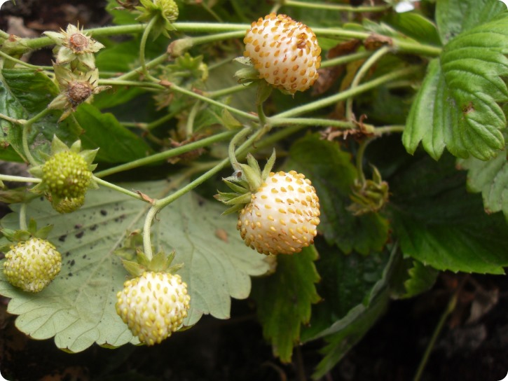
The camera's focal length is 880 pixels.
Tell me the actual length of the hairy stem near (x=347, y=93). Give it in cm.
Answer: 3.2 cm
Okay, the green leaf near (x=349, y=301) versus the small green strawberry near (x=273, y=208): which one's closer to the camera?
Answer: the small green strawberry
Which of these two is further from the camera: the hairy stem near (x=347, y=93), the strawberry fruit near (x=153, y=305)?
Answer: the hairy stem
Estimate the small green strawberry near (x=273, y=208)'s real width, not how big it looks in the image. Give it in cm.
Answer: 1.6 cm
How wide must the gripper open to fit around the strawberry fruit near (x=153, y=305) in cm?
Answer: 1.2 cm
